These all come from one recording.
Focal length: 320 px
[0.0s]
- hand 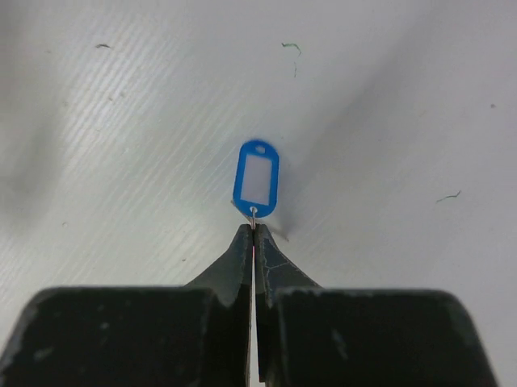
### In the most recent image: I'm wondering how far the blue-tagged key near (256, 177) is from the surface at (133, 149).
around 2.7 in

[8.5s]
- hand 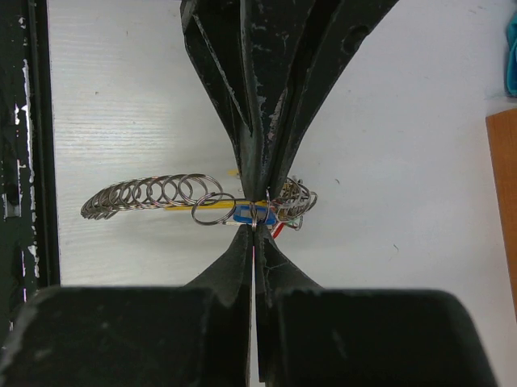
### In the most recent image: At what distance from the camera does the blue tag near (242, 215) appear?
around 5.9 in

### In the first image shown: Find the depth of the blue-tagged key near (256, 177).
around 6.4 in

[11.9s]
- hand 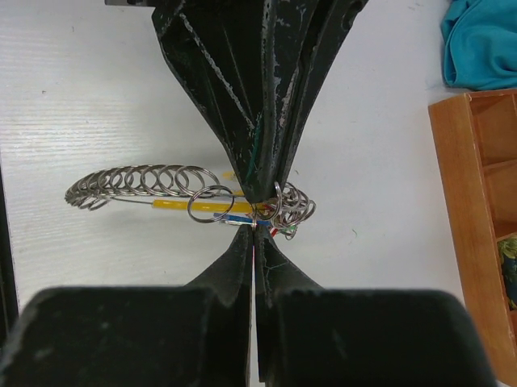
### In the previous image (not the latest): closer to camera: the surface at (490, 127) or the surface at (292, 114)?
the surface at (292, 114)

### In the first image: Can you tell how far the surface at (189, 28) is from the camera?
around 6.1 in

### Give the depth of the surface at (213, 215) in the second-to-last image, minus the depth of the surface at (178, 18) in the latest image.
6.6 in

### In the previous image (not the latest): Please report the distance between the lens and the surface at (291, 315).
around 1.3 in

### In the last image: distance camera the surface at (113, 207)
around 10.1 in

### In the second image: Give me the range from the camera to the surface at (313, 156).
around 11.9 in

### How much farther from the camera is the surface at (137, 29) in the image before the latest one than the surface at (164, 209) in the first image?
3.3 in

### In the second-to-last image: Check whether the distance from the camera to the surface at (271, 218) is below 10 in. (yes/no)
yes

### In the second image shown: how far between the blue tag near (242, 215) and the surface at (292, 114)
around 2.3 in

